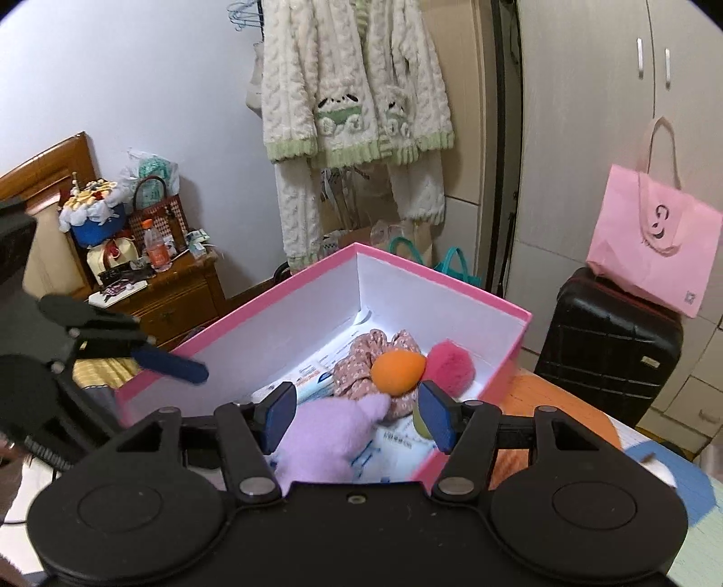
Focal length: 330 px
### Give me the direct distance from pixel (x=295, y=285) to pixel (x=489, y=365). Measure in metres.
Around 0.202 m.

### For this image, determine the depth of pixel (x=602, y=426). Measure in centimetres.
It's 26.3 cm away.

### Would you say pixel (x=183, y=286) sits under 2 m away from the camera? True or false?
True.

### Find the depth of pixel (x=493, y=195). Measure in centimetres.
I'd estimate 103.4 cm.

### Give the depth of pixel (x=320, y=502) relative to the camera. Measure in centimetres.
It's roughly 5.2 cm from the lens.

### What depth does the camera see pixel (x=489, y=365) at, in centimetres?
30.2 cm.

